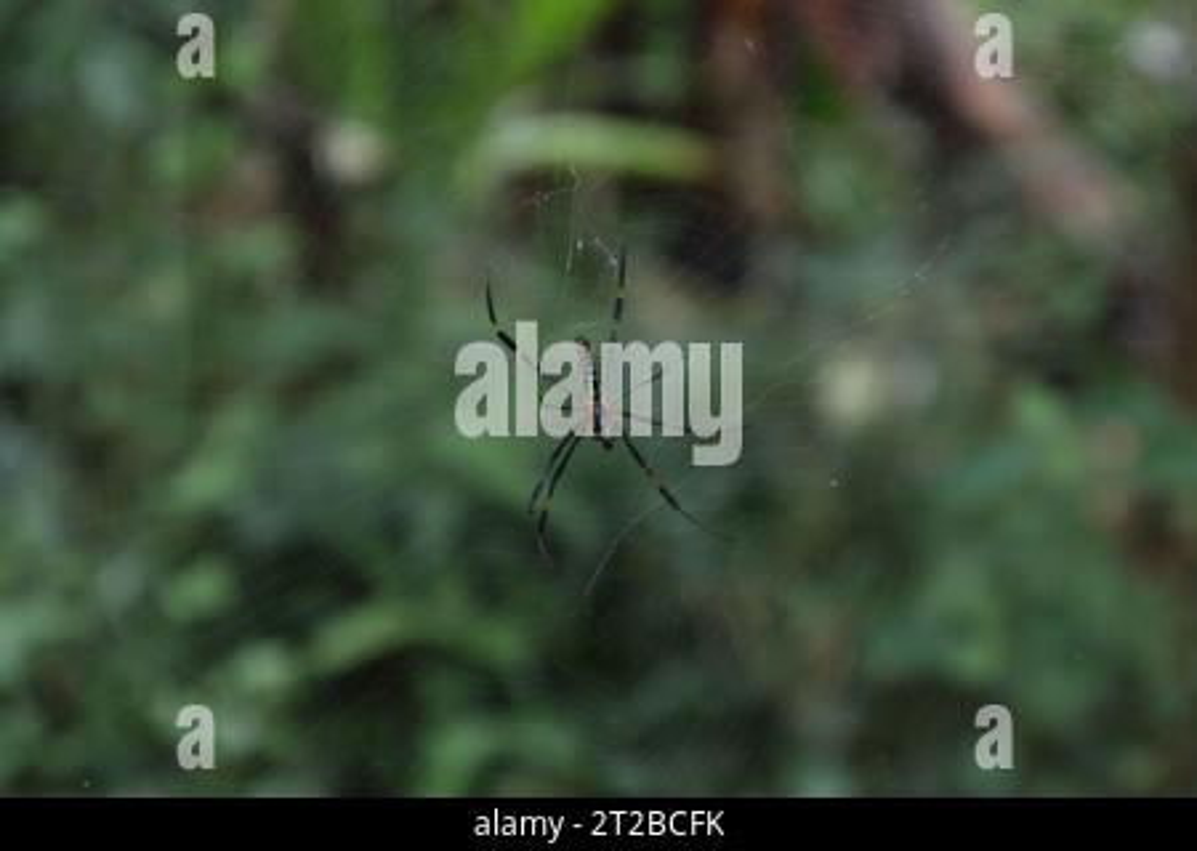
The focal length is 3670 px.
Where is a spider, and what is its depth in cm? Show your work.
Position in the image: (591, 424)
Opposite edges: (551, 559), (621, 248)
Apparent size = sqrt((621 - 551)^2 + (559 - 248)^2) = 319 px
Physical size ≈ 10.0 cm
Distance from the camera = focal length * physical size / apparent size = 3670 * 10.0 / 319 = 115.0 cm
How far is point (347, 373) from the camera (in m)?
1.25
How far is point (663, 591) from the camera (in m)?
1.22
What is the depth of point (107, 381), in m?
1.26
